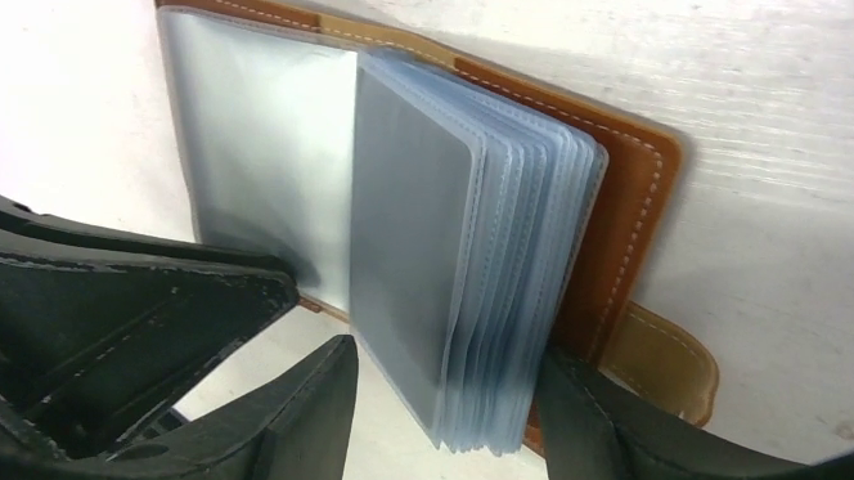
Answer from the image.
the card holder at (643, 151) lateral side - Right
